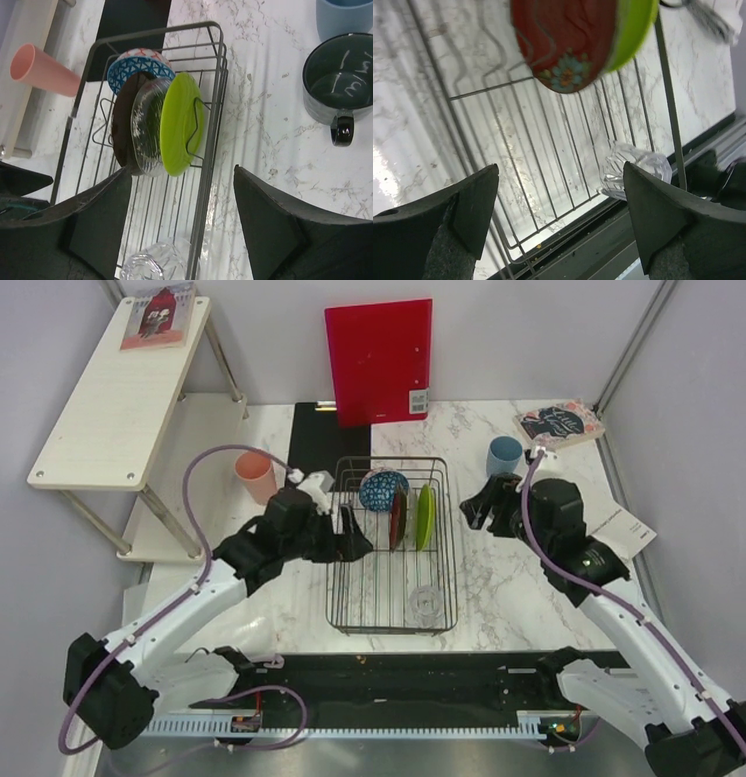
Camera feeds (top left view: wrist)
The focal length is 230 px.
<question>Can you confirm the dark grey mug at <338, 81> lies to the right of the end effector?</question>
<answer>yes</answer>
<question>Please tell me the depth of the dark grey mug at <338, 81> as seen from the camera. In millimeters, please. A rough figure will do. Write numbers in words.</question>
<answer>three hundred nineteen millimetres</answer>
